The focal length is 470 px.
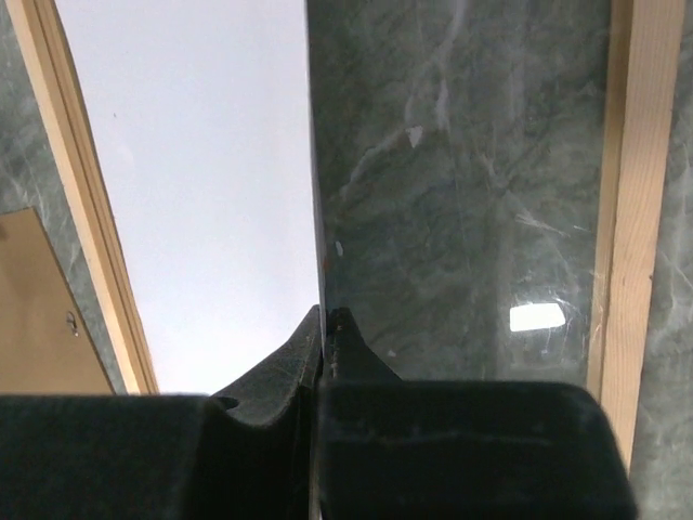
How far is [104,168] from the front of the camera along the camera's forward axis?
1.041 ft

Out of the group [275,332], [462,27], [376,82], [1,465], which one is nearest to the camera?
[1,465]

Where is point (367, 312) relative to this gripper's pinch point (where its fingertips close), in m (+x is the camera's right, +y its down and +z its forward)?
(0.016, 0.012, 0.119)

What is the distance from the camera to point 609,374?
8.17 inches

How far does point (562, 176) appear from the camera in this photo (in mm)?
200

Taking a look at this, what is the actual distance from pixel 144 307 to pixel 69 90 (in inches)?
6.08

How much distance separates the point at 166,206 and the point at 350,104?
14.7 centimetres

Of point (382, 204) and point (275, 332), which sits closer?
point (382, 204)

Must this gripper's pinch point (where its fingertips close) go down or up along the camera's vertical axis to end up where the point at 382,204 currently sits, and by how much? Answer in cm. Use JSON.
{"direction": "up", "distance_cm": 4.7}

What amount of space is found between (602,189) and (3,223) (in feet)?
1.448

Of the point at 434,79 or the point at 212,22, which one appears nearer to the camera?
the point at 434,79

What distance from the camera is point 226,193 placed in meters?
0.280

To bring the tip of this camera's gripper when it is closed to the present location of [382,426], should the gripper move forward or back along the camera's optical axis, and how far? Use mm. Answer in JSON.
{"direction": "back", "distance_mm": 117}

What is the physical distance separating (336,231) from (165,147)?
12.2 centimetres

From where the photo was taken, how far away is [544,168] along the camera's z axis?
202 millimetres

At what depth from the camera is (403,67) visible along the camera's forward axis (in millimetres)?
212

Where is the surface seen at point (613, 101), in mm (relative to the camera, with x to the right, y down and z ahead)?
(105, -63, 183)

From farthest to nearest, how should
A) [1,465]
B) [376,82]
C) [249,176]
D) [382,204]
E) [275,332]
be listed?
[275,332] > [249,176] > [382,204] > [376,82] > [1,465]

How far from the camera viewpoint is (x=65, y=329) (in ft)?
1.340

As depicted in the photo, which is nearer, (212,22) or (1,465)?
(1,465)

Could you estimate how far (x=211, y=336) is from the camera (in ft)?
1.082

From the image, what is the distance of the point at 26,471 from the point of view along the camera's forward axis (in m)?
0.030

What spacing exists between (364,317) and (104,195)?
0.651ft

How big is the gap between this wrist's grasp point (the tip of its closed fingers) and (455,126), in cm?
11.4

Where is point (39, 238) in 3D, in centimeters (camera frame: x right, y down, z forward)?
(-24.8, -1.7, 37.8)

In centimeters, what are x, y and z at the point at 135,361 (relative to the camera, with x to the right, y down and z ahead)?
(-16.1, 7.8, 36.0)
